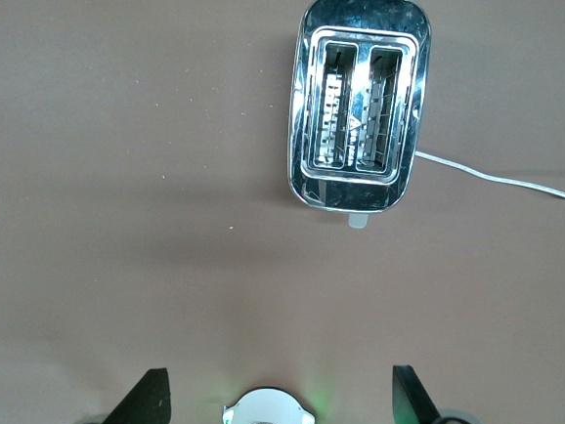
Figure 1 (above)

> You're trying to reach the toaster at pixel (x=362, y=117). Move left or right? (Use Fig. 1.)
right
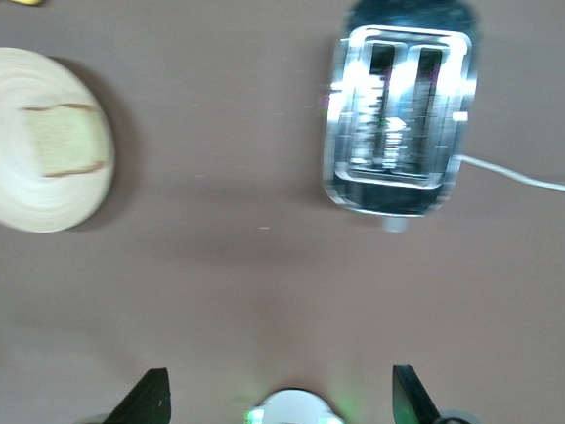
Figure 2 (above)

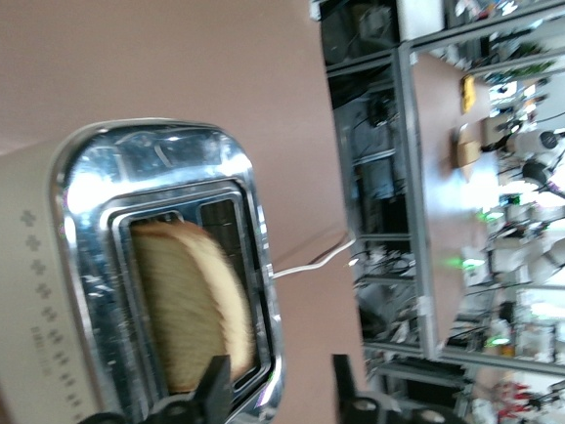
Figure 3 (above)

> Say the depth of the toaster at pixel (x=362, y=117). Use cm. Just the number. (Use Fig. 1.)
46.3
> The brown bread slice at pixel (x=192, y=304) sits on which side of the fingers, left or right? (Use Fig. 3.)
left
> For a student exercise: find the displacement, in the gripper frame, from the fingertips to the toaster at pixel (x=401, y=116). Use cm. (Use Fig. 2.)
12.7 right, 16.8 up, 30.7 forward
